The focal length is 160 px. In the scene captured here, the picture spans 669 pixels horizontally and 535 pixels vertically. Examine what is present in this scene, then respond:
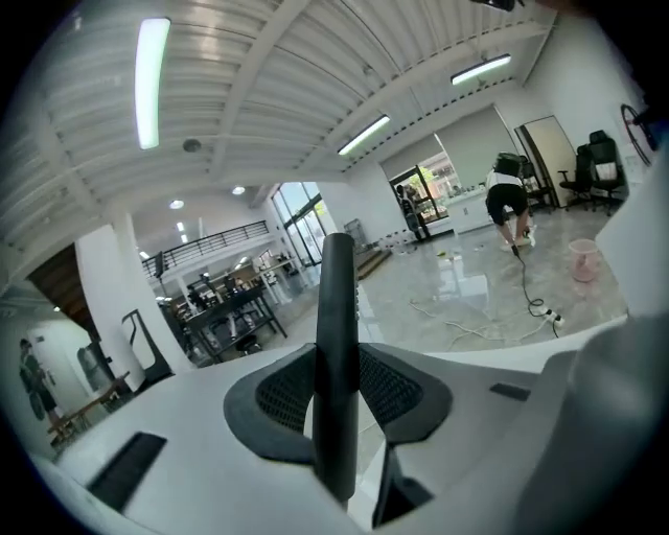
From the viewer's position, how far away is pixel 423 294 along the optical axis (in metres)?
1.707

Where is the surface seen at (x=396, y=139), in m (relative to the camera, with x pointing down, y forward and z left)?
(-3.476, 3.479, -1.594)

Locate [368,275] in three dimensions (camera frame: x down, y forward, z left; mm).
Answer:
(189, 3508, -683)

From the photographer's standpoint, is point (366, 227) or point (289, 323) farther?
point (366, 227)

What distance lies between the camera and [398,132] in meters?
3.284

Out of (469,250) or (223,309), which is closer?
(223,309)

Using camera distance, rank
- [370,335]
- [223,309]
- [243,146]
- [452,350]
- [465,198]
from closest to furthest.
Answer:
[452,350]
[370,335]
[223,309]
[243,146]
[465,198]

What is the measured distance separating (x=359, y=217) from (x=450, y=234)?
283.5 cm

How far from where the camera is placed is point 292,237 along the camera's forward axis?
4934 millimetres

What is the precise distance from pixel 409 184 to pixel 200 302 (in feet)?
19.839

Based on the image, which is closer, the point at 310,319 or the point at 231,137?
the point at 231,137

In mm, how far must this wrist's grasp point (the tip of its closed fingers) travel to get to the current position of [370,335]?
1496

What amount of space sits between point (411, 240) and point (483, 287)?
3363mm

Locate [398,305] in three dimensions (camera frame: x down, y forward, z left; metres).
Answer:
(0.449, 1.740, -0.703)

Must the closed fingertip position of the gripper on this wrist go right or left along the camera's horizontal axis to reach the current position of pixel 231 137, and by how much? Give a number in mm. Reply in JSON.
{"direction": "left", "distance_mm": 1357}

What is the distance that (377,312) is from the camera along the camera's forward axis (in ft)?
5.879

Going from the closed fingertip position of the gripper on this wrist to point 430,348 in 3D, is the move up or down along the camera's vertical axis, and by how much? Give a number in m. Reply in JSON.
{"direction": "down", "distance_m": 0.526}

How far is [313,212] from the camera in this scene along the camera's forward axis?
4950mm

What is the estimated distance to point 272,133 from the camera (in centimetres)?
196.8

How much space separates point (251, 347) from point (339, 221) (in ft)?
15.522

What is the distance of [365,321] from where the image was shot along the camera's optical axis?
5.692ft

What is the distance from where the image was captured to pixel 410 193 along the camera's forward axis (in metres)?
4.065

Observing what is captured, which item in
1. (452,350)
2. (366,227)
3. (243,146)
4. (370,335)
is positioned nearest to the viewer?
(452,350)

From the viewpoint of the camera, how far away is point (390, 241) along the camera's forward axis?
15.407 feet

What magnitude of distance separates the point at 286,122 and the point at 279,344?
3.336 metres

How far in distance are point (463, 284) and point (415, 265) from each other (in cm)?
130.3

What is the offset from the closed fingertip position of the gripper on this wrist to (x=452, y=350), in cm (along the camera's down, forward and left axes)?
(49.9, 73.0, -74.3)
